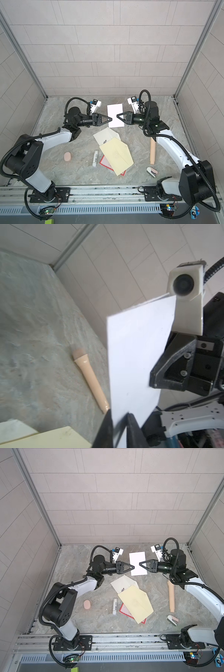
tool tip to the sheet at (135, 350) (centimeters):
5.3
